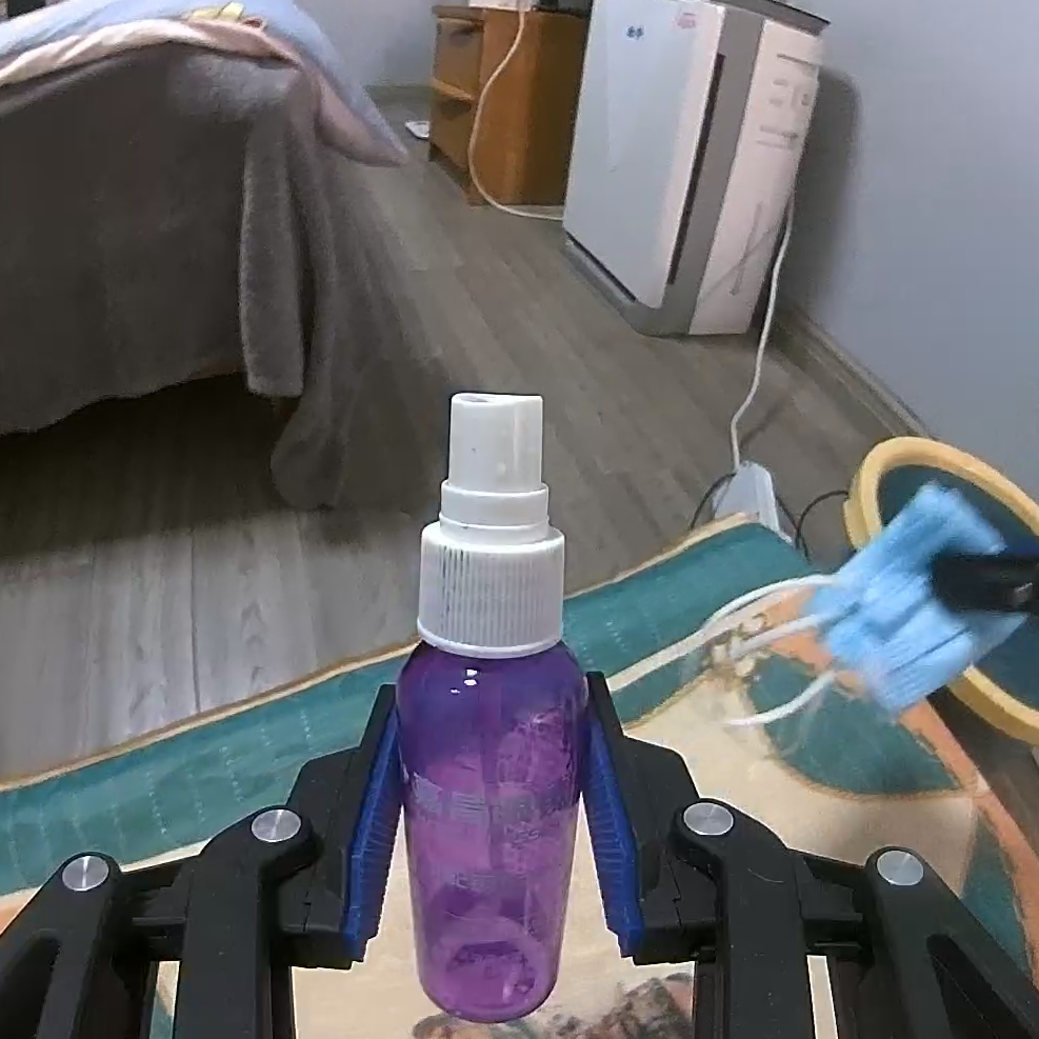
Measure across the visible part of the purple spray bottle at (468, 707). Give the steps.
Real size ≈ 3.0 cm
Edge pixels: (398, 707), (585, 707)
Apparent size = 585 - 398 = 187 px
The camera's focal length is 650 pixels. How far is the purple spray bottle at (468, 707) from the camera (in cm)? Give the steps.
Depth = focal length × real size / apparent size = 650 × 3.0 / 187 = 10.4 cm
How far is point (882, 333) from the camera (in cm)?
83.7
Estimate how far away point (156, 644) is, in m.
0.55
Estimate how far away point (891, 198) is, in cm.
73.8
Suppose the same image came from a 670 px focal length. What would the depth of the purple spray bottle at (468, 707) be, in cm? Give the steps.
Depth = focal length × real size / apparent size = 670 × 3.0 / 187 = 10.7 cm
